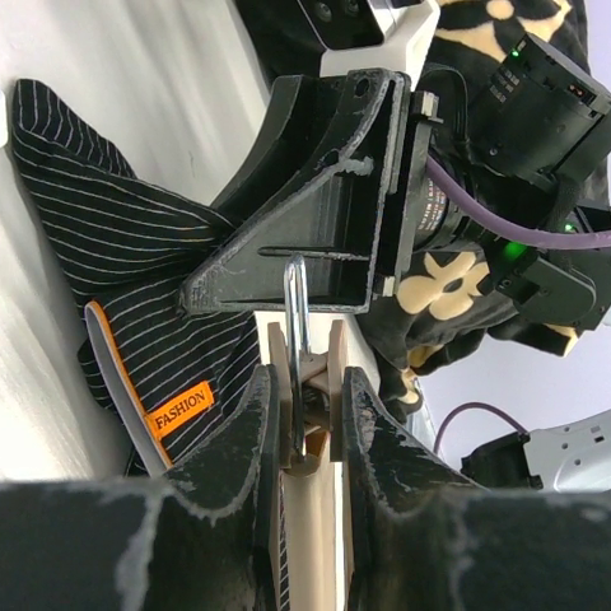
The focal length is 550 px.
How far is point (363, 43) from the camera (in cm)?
25.6
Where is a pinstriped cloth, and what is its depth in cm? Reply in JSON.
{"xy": [133, 236], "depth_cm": 19.8}
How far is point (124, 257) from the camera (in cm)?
19.9
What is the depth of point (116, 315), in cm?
19.3
